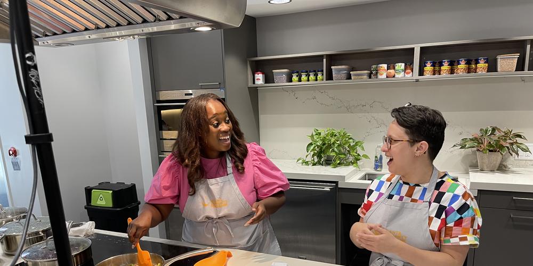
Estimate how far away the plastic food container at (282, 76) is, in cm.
309.8
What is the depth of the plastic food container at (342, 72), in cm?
287.9
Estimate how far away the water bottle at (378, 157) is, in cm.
297.3
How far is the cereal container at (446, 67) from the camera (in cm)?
260.0
